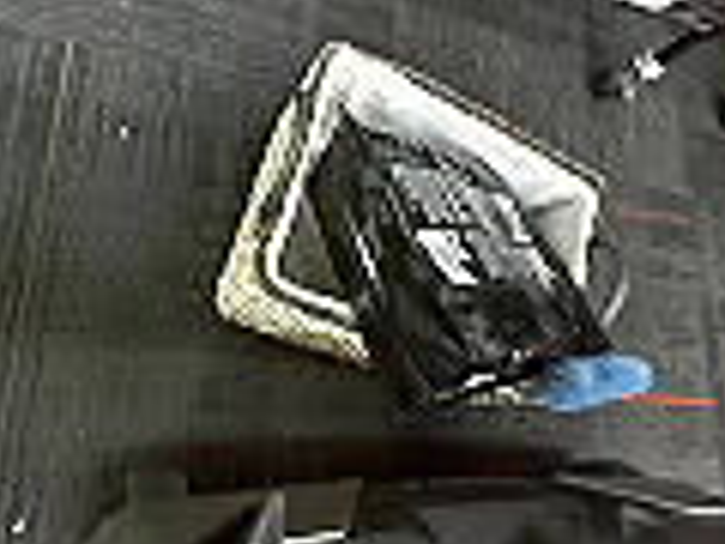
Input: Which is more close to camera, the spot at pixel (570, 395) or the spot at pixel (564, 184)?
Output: the spot at pixel (570, 395)
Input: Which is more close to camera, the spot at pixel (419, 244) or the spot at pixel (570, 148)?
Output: the spot at pixel (419, 244)
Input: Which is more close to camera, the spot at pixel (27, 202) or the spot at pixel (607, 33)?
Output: the spot at pixel (27, 202)
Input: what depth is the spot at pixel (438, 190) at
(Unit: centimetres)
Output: approximately 52.2 cm
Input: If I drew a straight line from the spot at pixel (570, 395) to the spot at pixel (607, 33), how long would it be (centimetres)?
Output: approximately 83.3 cm
